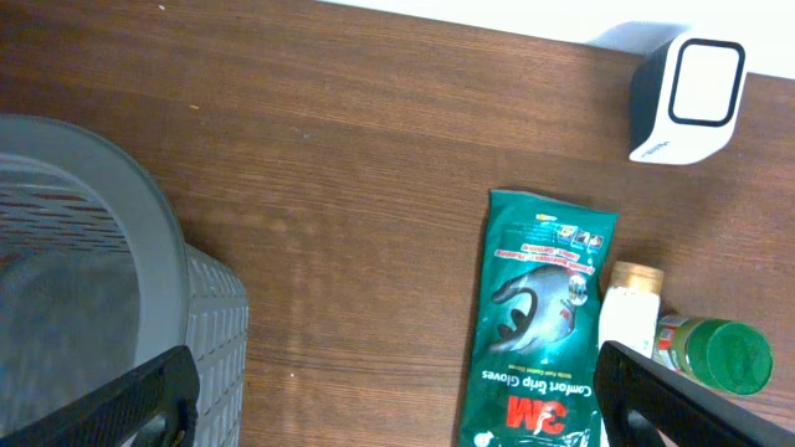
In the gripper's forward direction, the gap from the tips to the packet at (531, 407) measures 8.3 inches.
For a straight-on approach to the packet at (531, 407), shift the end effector 5.2 inches to the right and 10.7 inches down.
